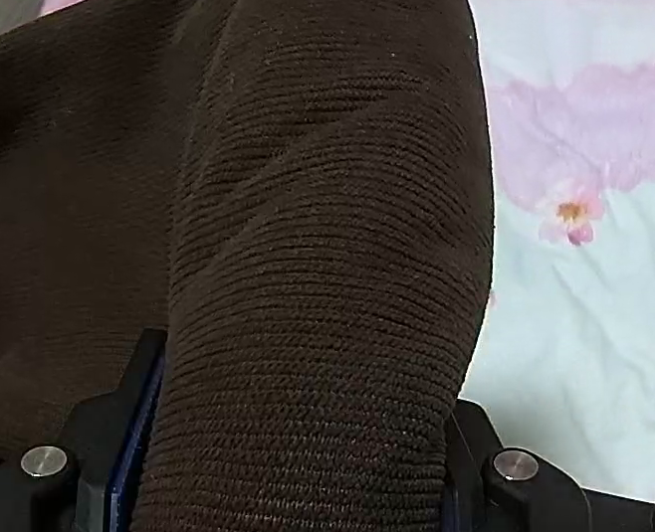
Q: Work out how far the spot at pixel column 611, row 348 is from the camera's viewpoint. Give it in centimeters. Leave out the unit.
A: 40.0
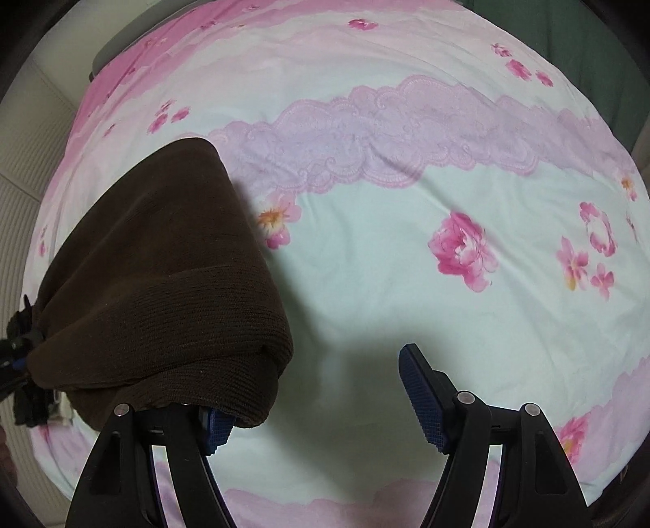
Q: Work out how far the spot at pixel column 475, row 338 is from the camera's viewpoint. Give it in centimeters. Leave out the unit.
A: 16.4
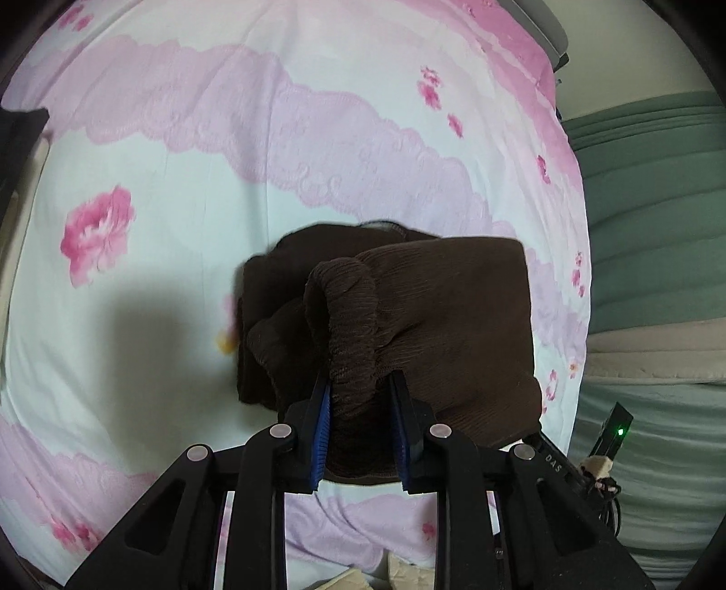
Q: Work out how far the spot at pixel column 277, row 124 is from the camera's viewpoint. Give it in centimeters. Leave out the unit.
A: 19.4
